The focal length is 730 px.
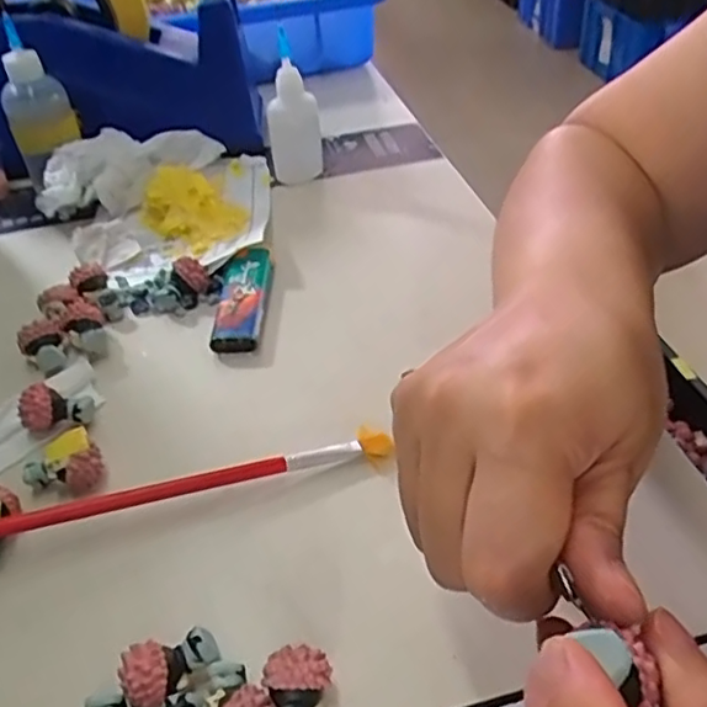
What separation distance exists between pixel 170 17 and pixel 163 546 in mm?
465

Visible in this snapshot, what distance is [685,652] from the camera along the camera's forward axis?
145 millimetres

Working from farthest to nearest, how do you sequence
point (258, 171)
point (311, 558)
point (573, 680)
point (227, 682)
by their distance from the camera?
1. point (258, 171)
2. point (311, 558)
3. point (227, 682)
4. point (573, 680)

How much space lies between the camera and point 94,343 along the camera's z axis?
13.58 inches

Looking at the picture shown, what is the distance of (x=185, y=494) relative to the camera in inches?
10.84

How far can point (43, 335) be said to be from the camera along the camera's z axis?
345 millimetres

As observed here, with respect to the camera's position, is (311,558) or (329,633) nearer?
(329,633)

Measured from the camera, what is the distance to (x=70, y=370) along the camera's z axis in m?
0.331

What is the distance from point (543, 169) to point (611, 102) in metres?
0.046

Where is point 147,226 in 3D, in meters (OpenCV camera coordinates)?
(-0.124, -0.077, 0.441)

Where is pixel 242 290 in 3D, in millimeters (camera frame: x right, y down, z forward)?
(-56, -32, 371)

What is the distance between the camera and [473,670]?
8.98 inches

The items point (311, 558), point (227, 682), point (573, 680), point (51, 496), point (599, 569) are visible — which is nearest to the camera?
point (573, 680)

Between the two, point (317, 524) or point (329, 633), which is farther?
point (317, 524)

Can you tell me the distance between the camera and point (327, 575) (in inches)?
10.04

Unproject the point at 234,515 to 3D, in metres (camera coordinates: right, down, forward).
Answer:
(-0.046, 0.062, 0.281)

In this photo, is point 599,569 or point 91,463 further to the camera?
point 91,463

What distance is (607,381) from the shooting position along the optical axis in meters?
0.180

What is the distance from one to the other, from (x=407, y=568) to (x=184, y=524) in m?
0.087

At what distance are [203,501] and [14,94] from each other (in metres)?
0.305

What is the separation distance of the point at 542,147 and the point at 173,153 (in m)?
0.232

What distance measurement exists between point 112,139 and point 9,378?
0.603 ft

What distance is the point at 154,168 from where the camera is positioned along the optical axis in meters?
0.467
